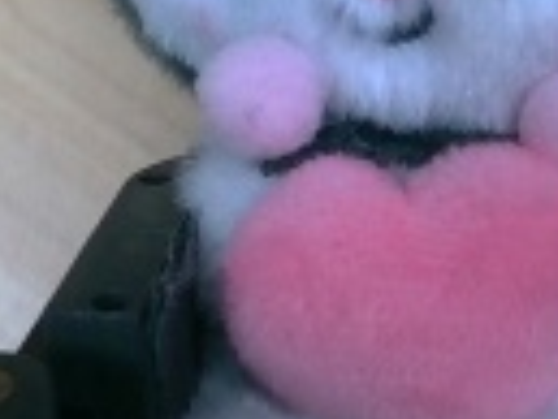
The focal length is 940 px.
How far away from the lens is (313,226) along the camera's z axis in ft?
0.207

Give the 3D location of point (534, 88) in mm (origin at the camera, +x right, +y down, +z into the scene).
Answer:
(17, -8, 62)

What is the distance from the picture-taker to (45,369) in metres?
0.071

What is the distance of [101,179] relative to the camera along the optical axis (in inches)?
7.23

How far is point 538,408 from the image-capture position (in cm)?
6.4

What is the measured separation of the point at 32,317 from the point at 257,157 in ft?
0.410

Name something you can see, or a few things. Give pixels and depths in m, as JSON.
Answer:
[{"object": "plush toy", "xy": [434, 196], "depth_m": 0.063}]

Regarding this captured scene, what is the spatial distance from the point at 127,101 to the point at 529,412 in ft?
0.438

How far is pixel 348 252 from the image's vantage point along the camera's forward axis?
2.44 inches

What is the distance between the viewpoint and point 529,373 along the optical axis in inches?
2.47

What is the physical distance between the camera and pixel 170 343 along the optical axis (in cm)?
7.5

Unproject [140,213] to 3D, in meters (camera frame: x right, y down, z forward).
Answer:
(-0.012, 0.000, 0.088)

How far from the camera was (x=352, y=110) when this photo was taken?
0.218 feet

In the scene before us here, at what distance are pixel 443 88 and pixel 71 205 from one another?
0.428 feet
